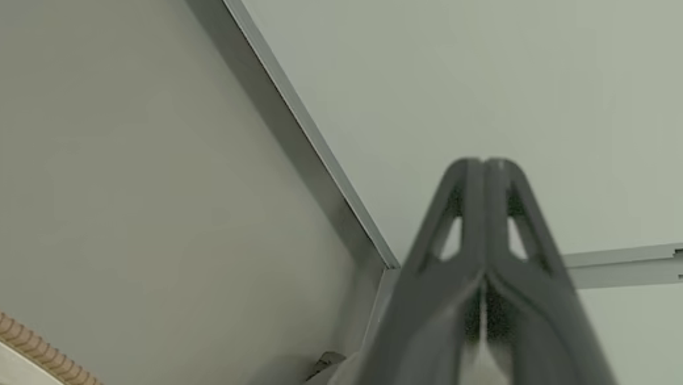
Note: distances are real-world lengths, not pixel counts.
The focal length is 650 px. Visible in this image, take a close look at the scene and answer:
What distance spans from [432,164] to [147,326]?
356 mm

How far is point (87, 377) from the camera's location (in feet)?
1.373

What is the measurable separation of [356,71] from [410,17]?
0.325ft

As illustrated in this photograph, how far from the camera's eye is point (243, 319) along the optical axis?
779mm

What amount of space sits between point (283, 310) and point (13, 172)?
1.221 ft

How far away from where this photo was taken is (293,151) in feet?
2.950

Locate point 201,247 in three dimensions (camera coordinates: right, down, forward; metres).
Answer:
(-0.145, 0.057, 0.732)

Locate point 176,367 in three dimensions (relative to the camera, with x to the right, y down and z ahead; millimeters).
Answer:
(-158, 171, 687)

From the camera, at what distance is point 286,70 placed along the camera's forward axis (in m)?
0.753

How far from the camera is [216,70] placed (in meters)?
0.787

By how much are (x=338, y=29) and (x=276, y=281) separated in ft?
1.079

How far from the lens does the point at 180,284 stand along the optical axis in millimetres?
701

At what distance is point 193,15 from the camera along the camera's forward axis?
0.762 metres

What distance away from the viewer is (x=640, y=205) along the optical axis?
0.734 metres

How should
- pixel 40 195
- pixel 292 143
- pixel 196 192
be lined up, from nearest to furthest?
1. pixel 40 195
2. pixel 196 192
3. pixel 292 143

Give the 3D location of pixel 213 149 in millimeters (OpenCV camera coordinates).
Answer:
(-141, -51, 767)

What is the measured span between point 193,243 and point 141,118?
141 mm

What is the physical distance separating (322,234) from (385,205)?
11.6 centimetres

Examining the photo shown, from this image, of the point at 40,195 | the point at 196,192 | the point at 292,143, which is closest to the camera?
the point at 40,195

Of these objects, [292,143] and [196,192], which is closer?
[196,192]

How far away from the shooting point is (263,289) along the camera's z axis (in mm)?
813
